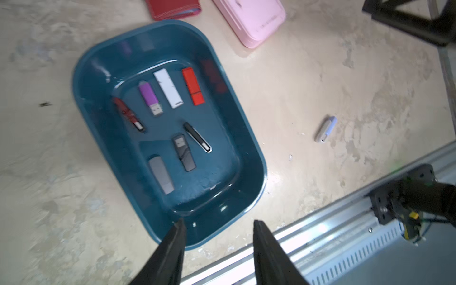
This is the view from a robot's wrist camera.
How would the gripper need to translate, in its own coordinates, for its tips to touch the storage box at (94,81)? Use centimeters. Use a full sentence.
The displacement from the fingertips to the storage box in the end-effector frame is 15.0 centimeters to the left, 6.0 centimeters up and 13.3 centimeters forward.

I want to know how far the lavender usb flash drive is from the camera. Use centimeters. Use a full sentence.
Measured from the camera, the lavender usb flash drive is 30.9 centimeters away.

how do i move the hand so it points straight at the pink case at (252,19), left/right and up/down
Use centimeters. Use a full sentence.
In the plane at right angles to the fingers, the tool must move to align with the pink case by 4.8 centimeters to the right and 13.2 centimeters up.

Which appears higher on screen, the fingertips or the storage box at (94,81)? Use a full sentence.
In the frame, the storage box at (94,81) appears higher than the fingertips.

